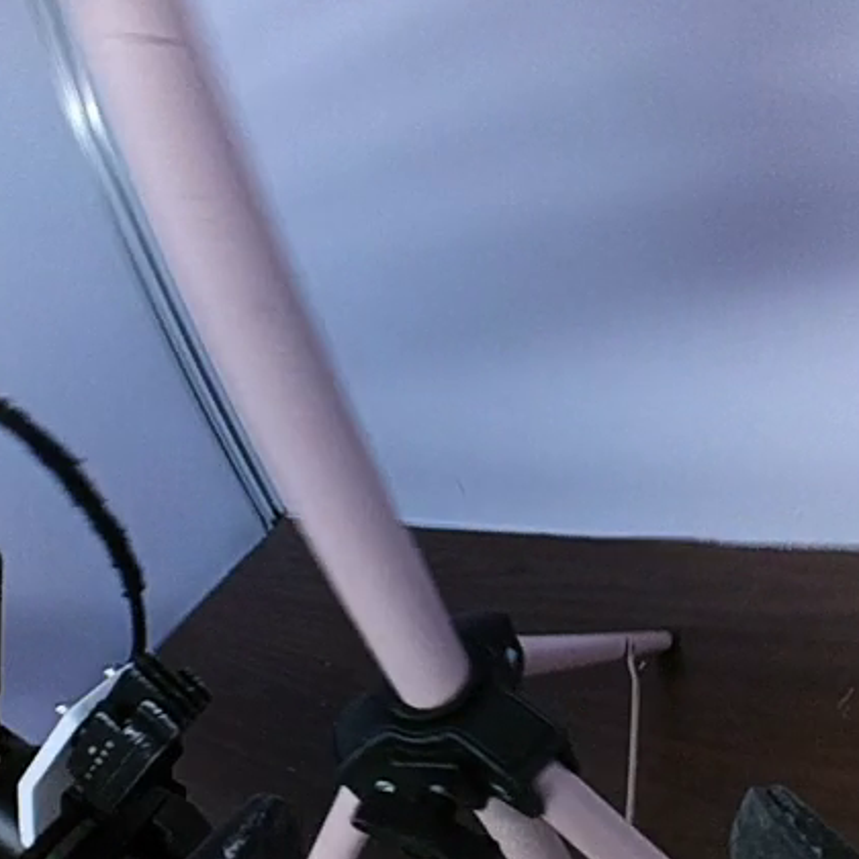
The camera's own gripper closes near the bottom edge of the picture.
For the next grasp on the leg at column 336, row 849, shift left or shift right?
Answer: Left
If we only count the gripper's forward direction, how far is the leg at column 336, row 849 from the fingertips? Roughly is fine. Say it as you would aloud.
Answer: Six centimetres
Can you tell me how I should move the hand, sideways, vertically and forward or back, to get to the stand at column 162, row 109? Roughly is fine. Say it as you would aloud.
Answer: Left six centimetres / up ten centimetres / forward six centimetres
Relative to my fingertips, how far to the side is the pink pole at column 581, row 815? Roughly is fine. Say it as you would aloud.
Answer: Right two centimetres
At what distance from the camera does the pink pole at column 581, row 815 appear? Roughly is fine. Say it as you would aloud.
Answer: Sixteen centimetres
I'm the arm. In my wrist camera, how far is the leg at column 336, row 849 above or below where I'm pointing? Roughly is fine. Say it as you would aloud.
Answer: Down nine centimetres
